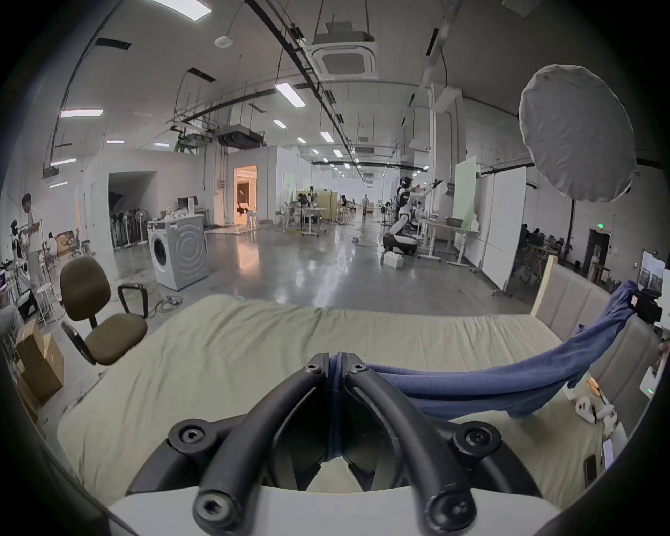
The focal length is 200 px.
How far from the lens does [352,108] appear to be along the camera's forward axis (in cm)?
544.7

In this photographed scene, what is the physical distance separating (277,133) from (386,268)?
21.790ft

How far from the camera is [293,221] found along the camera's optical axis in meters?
6.466

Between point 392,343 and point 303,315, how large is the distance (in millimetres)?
400

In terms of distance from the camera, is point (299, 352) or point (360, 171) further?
point (360, 171)

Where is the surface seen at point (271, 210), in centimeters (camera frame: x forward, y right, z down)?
(646.2, -220.0, -203.9)

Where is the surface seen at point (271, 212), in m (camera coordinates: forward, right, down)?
(6.490, -2.217, -1.972)

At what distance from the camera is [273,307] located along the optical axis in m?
0.906

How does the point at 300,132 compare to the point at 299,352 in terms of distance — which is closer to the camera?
the point at 299,352

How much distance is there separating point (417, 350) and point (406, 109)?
7525mm

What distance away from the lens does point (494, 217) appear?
2.438m

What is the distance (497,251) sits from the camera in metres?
2.349

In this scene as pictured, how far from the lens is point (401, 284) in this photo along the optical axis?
2.414m

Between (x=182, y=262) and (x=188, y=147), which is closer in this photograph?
(x=182, y=262)

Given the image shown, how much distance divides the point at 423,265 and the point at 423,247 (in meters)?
1.039

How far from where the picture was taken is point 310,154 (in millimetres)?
6855

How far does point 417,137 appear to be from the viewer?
5.346 metres

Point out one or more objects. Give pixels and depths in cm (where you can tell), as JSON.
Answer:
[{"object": "cloth", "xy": [471, 384]}, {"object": "washing machine", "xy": [179, 250], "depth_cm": 177.0}, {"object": "office chair", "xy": [116, 338]}]
